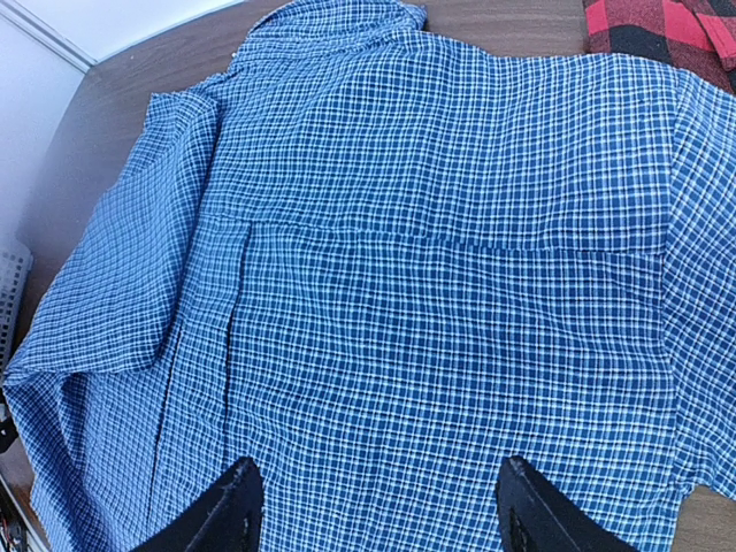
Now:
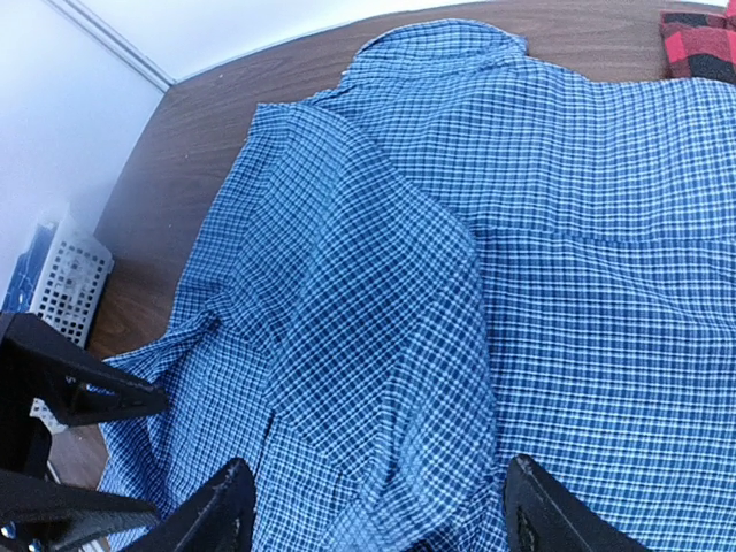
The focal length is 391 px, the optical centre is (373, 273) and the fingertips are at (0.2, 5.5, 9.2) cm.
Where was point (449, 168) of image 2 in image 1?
[320, 161]
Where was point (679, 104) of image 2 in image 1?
[590, 84]
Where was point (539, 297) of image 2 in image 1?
[406, 311]
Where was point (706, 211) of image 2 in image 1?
[611, 217]
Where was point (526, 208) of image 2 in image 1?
[396, 208]
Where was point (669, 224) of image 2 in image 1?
[565, 231]
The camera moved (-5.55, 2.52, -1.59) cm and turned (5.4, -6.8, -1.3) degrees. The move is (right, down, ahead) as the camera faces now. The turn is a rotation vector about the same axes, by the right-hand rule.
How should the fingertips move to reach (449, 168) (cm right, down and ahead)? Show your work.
Same point in image 1: (320, 161)
Lens distortion: small
With the camera's turn undone = (320, 161) rotated by (-5.4, 6.8, 1.3) degrees = (369, 200)
Disparity in x = 369 − 449 = -80 px
Pixels from centre = 369 − 373 = -4 px
Depth = (focal length × move right − pixels from centre × move ahead) / disparity = (391 × (-5.55) − (-4) × (-1.59)) / (-80) = (-2170.05 − 6.36) / (-80) = -2176.41 / (-80) = 27.2 cm
Right of the camera ≈ 5.4 cm
Down from the camera ≈ -7.6 cm
Offset = (right, down, depth) − fingertips = (5.4, -7.6, 27.2) − (0.2, 5.5, 9.2) = (5.2, -13.1, 18.0) cm
Between the fingers? no
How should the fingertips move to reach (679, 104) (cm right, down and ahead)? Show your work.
Same point in image 1: (590, 84)
Lens distortion: too large to triangulate
Estimated depth ≈ 17.5 cm
Right of the camera ≈ 19.0 cm
Down from the camera ≈ -10.6 cm
Offset = (right, down, depth) − fingertips = (19.0, -10.6, 17.5) − (0.2, 5.5, 9.2) = (18.8, -16.1, 8.3) cm
Between the fingers? no
